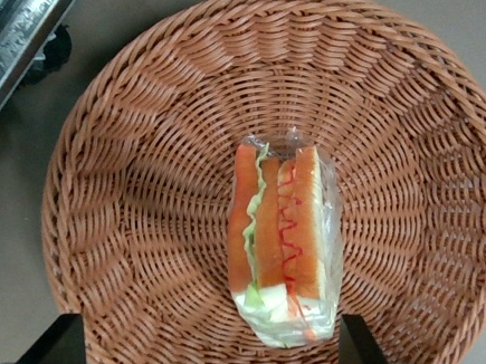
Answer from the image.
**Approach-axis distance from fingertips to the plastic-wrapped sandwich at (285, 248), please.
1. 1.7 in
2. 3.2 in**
1

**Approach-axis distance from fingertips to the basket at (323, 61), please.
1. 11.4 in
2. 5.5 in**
2

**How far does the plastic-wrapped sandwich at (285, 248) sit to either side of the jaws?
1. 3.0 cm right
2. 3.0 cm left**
1

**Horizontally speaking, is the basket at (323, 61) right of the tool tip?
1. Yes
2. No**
1

